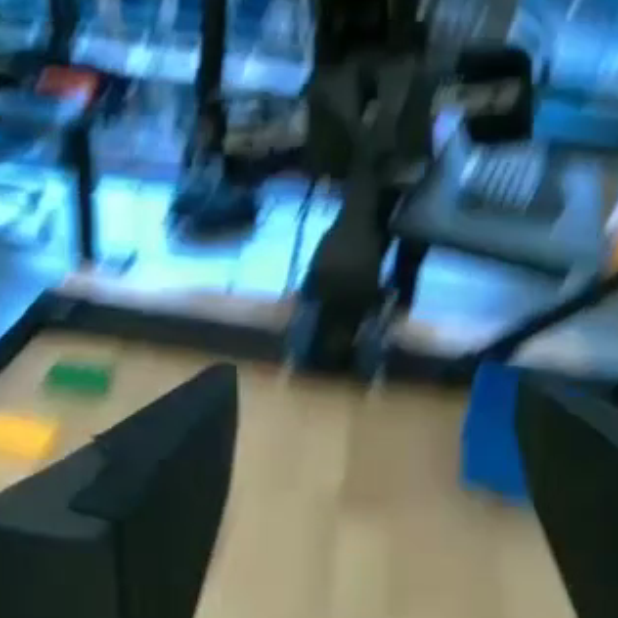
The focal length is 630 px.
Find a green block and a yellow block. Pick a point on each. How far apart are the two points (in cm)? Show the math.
Green block: pixel (73, 378), depth ~ 68.6 cm
Yellow block: pixel (12, 435), depth ~ 58.5 cm
Offset across the image ~ 4.2 cm
Depth offset = 68.6 - 58.5 = 10.1 cm
Straight-line distance = sqrt(offset across the image**2 + depth offset**2) = sqrt(4.2**2 + 10.1**2) = 10.9 cm
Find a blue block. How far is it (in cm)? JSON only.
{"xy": [491, 446], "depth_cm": 60.2}
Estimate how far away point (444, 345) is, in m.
0.815
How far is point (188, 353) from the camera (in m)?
0.766
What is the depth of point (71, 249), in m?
2.906
